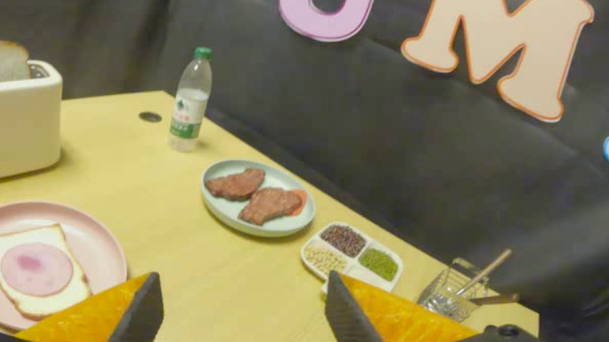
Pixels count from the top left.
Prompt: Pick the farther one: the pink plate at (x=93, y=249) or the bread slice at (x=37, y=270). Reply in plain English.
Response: The pink plate is the farther one.

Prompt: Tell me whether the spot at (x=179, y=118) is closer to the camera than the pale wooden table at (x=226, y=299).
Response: no

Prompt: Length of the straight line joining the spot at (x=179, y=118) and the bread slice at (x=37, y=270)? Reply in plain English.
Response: 41.1cm

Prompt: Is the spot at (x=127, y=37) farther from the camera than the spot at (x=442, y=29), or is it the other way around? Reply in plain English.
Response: I'd go with the spot at (x=127, y=37).

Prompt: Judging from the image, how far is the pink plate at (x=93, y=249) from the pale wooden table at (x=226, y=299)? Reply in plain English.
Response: My estimate is 17.9cm.

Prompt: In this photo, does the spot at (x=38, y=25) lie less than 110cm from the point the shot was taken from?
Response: yes

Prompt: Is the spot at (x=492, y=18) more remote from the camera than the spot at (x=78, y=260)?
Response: yes

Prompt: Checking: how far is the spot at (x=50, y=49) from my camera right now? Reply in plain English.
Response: Its depth is about 62.6cm.

